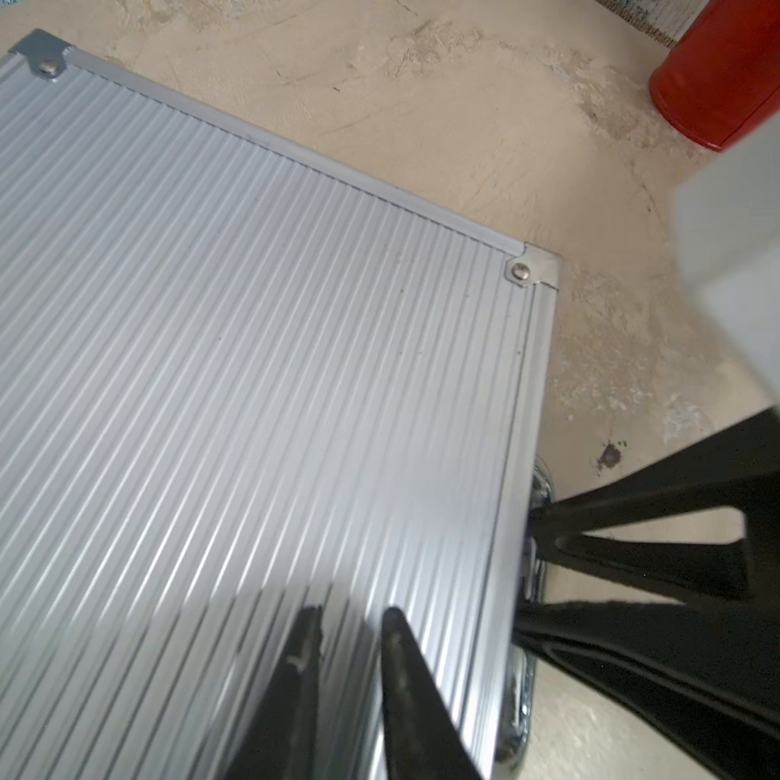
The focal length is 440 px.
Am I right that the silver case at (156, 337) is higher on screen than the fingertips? Yes.
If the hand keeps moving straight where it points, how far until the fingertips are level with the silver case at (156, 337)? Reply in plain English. Depth-wise, along the approach, the silver case at (156, 337) lies in front of the fingers by 2.1 in.
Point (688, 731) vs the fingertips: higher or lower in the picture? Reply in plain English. In the picture, point (688, 731) appears lower than the fingertips.
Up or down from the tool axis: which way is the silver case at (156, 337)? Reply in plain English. To aim directly at the silver case at (156, 337), the end effector must shift, in its own frame, up.
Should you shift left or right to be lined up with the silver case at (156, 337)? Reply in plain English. To center on the silver case at (156, 337), the arm must translate left.
